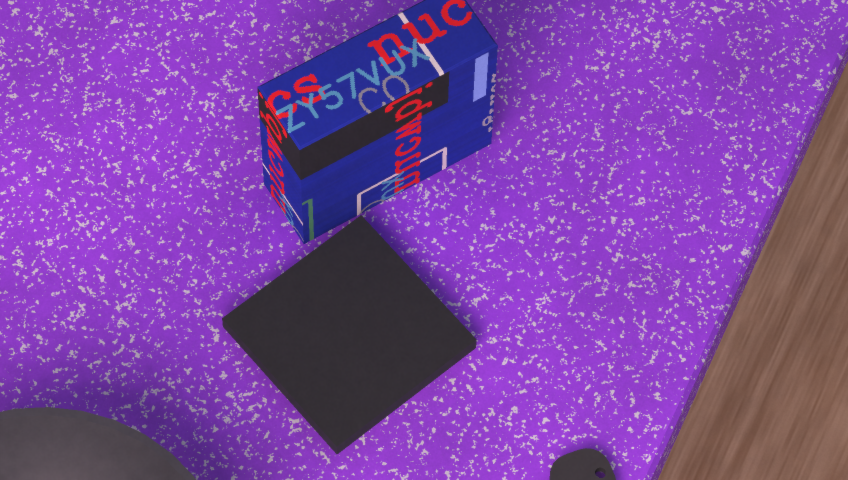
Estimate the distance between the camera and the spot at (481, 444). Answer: 116.5cm
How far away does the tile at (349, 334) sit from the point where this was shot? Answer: 117.5cm
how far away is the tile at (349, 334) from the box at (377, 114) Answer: 8.4cm
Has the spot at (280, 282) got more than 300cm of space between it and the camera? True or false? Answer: false
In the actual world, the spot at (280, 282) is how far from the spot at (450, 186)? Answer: 7.5cm
